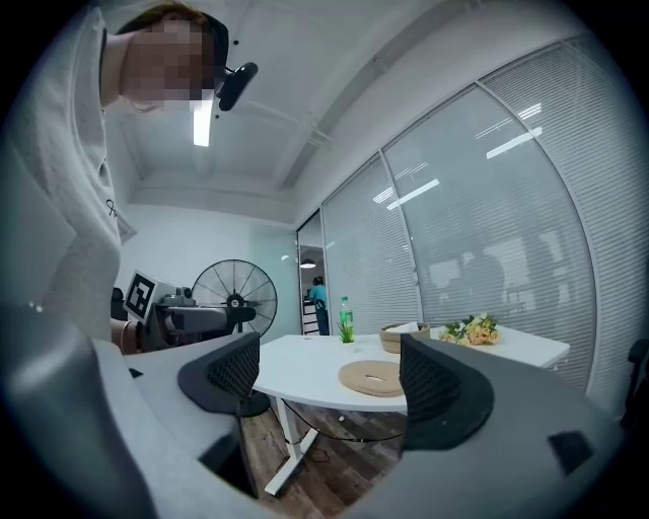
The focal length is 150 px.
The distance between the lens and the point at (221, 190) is 2.18 m.
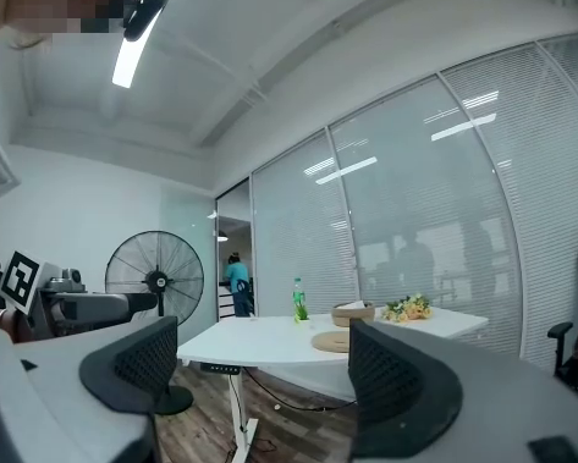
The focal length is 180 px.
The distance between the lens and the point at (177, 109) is 2.03 m.
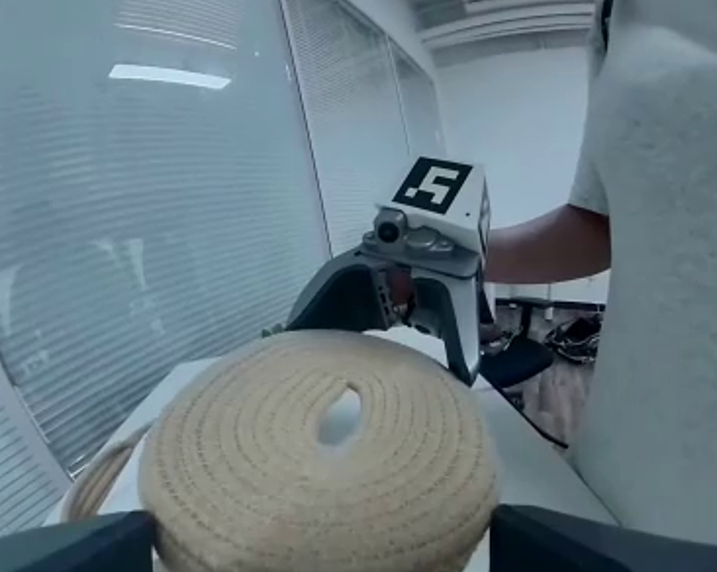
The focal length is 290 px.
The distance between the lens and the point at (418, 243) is 0.25 m.
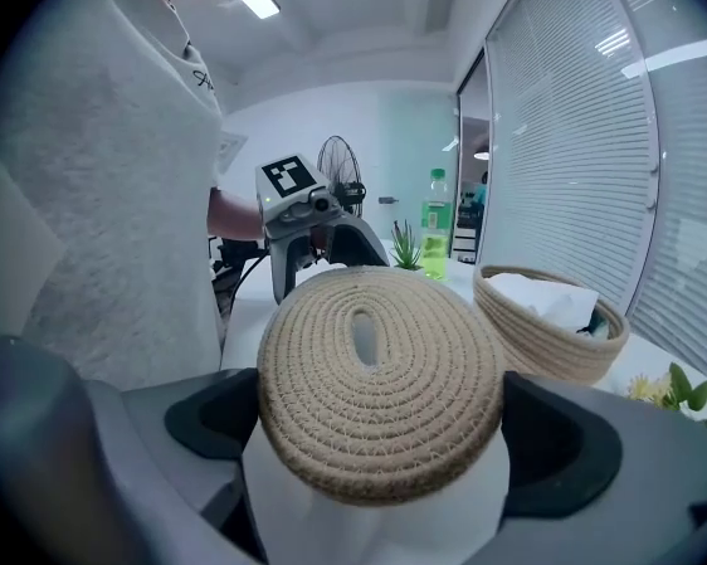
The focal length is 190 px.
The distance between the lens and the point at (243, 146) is 2.06 m.
